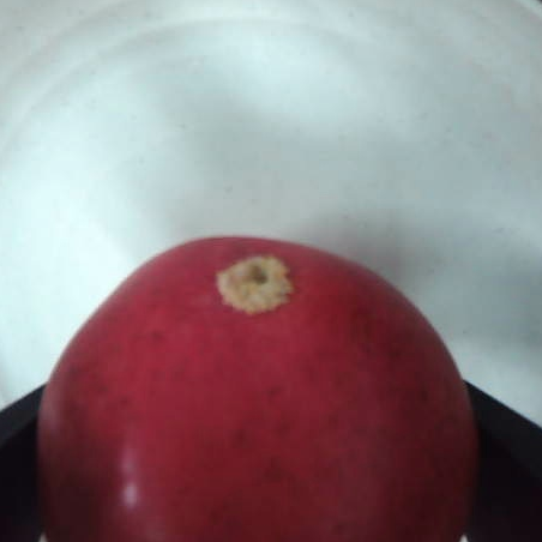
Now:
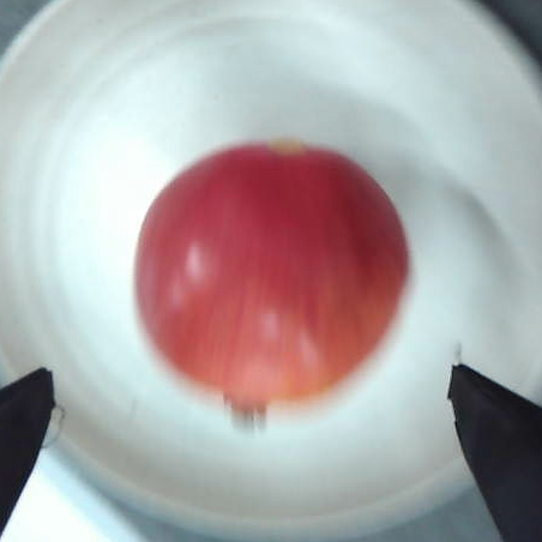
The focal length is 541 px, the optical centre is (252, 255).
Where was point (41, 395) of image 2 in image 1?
on the gripper
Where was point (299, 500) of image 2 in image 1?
out of view
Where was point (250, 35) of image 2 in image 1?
[227, 43]
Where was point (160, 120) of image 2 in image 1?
[113, 154]
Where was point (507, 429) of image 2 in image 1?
on the gripper
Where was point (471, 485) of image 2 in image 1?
on the gripper
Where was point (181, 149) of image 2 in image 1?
[142, 191]
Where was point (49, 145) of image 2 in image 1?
out of view
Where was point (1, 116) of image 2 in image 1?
out of view
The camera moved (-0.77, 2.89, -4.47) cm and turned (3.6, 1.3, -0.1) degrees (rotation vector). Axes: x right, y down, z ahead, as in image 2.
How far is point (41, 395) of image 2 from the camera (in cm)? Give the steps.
In image 1: it moves with the camera, so can't triangulate
Depth ≈ 10.8 cm
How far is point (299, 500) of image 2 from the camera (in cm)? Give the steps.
In image 1: out of view, so can't triangulate
Depth ≈ 20.2 cm
